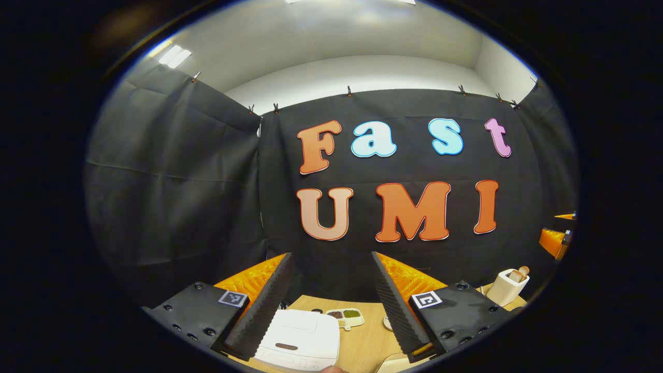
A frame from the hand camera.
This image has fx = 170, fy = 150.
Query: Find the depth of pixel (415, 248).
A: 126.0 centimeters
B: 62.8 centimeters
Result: B
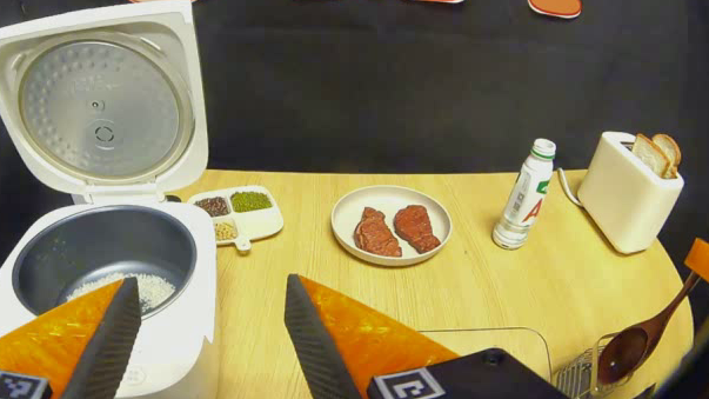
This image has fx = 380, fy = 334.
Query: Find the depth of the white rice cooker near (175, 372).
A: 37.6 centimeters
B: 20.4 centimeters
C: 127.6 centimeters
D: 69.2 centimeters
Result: B
